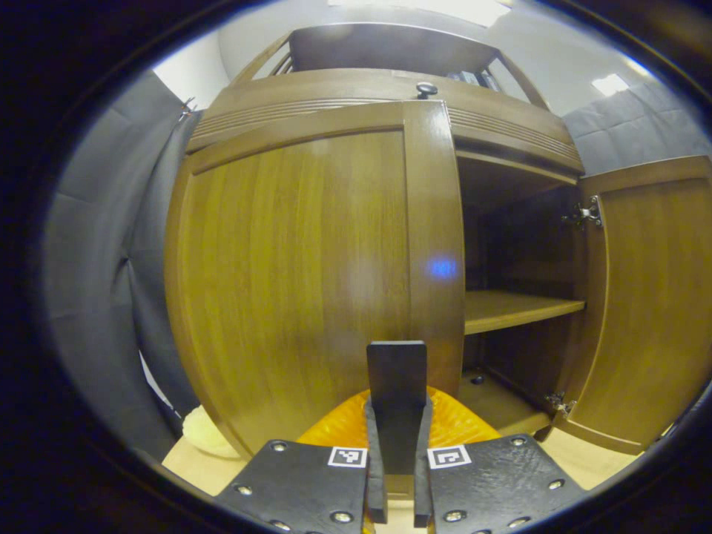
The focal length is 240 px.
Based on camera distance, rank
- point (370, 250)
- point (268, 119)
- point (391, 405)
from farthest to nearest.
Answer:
point (268, 119) → point (370, 250) → point (391, 405)

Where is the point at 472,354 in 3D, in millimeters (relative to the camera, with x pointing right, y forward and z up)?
(339, 604, -300)

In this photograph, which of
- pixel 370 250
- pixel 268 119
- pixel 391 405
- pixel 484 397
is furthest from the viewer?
pixel 484 397

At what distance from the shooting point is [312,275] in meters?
0.16

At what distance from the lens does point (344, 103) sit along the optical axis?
219mm

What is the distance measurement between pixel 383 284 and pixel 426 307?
0.108 feet

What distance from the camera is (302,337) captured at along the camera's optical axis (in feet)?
0.54

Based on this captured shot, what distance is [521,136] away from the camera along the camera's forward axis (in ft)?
0.75

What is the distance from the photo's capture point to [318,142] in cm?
16.1

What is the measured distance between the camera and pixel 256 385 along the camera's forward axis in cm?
17.4

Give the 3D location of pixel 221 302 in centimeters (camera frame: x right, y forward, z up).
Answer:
(-11.6, 17.7, -3.3)

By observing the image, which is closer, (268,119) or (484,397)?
(268,119)

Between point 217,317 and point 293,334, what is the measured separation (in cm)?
7.7

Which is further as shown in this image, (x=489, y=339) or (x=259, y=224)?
(x=489, y=339)

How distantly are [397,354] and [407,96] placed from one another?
32.1cm

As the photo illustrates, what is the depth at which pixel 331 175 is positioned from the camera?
15.9 centimetres

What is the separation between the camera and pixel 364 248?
15.5 cm

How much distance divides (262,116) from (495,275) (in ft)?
2.01

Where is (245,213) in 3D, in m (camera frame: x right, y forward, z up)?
(-0.090, 0.173, 0.048)

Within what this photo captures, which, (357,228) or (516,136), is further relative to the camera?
(516,136)

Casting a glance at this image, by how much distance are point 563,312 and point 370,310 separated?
313mm

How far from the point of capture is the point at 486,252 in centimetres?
57.0

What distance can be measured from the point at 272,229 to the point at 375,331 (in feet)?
0.36
